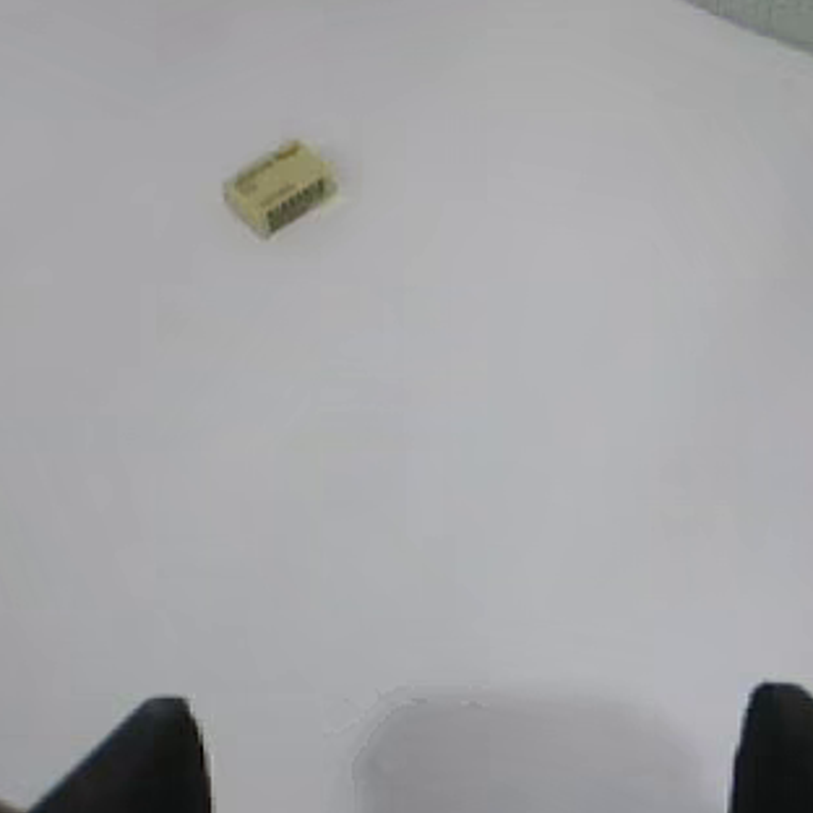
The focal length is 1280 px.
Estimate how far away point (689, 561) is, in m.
0.369
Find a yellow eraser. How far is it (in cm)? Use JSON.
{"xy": [287, 183], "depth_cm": 42.2}
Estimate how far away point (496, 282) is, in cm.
41.8
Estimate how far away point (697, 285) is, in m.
0.419
